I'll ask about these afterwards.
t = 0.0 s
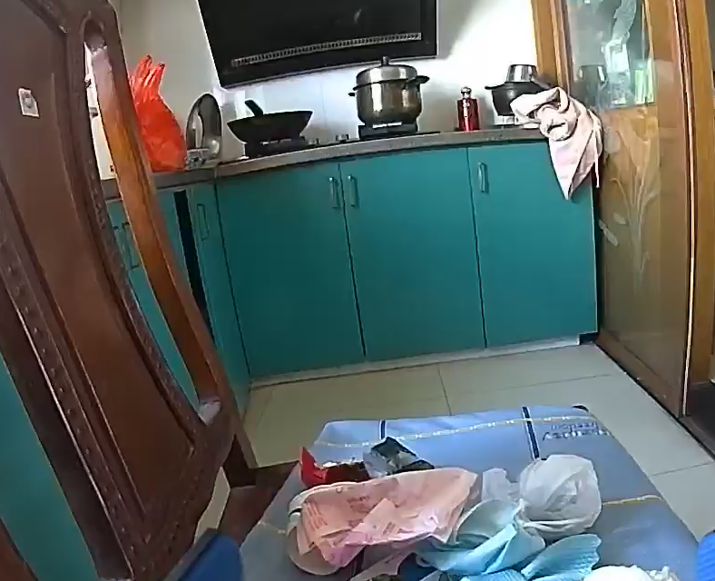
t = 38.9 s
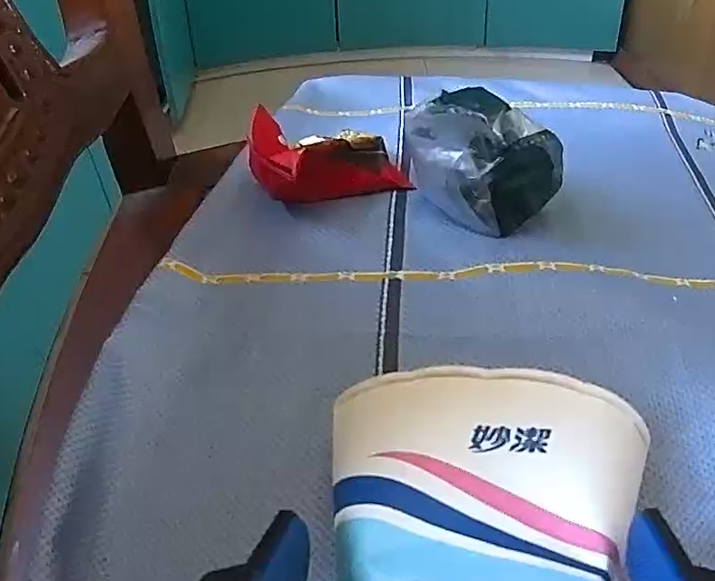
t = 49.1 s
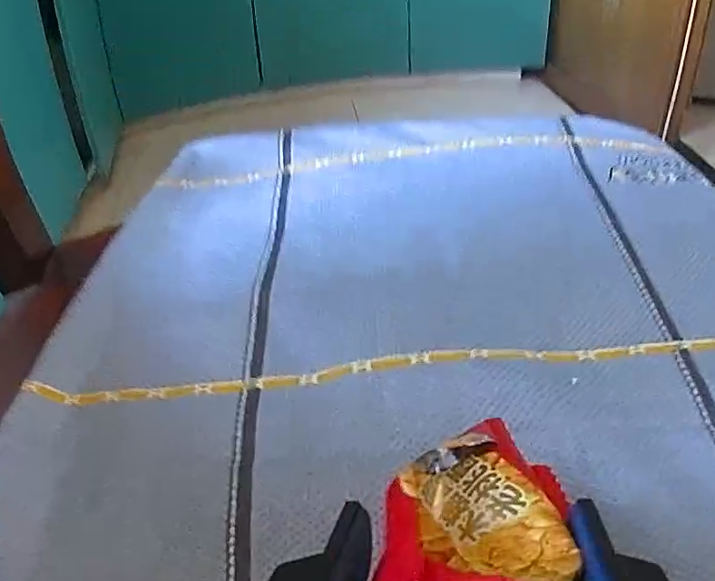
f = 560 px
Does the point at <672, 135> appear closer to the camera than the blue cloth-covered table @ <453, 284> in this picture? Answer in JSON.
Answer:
{"result": false}
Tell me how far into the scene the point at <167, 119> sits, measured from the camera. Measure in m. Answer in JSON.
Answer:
{"result_m": 1.52}
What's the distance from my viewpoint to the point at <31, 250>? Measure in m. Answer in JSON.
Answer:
{"result_m": 0.27}
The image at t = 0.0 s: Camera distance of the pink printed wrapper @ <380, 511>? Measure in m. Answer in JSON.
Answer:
{"result_m": 0.37}
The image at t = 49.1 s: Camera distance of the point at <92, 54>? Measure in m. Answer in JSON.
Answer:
{"result_m": 1.21}
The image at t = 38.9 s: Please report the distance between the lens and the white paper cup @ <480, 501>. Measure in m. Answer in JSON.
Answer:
{"result_m": 0.11}
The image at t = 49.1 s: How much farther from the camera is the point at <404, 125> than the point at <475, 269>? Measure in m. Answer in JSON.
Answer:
{"result_m": 0.09}
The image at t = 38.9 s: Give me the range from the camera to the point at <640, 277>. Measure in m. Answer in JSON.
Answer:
{"result_m": 0.21}
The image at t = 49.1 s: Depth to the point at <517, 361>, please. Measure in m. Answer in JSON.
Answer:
{"result_m": 0.19}
